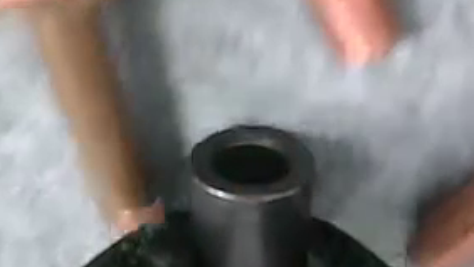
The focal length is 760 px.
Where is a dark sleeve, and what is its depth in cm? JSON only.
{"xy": [251, 200], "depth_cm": 10.0}
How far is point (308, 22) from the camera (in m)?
0.10
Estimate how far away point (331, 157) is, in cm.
11.6
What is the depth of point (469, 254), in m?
0.11
